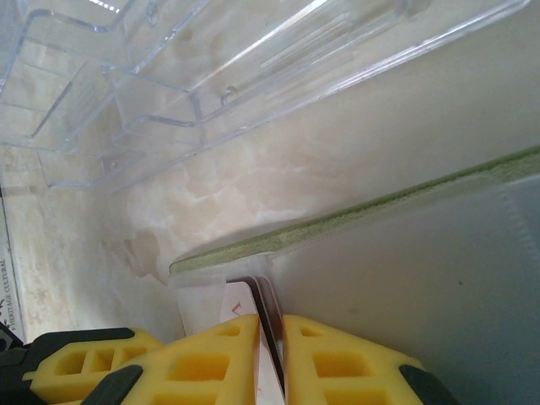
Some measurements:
Counting only the direction the gripper points, the card at (243, 298) is ahead of the jaw tips by 1.4 cm.
Compared with the fingertips, the card at (243, 298) sits off to the side by 0.9 cm left.
